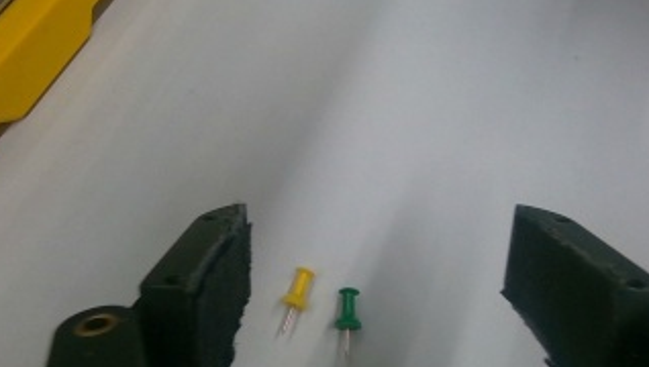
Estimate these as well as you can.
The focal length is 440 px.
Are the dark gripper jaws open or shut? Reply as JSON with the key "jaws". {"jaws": "open"}
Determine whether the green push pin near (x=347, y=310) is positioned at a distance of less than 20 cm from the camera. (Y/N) Y
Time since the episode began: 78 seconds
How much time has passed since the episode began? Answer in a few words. 78 seconds
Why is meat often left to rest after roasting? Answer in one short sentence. Resting helps the meat keep more of its juices when it is cut.
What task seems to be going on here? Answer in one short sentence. The gripper seems to be about to pick up a push pin.
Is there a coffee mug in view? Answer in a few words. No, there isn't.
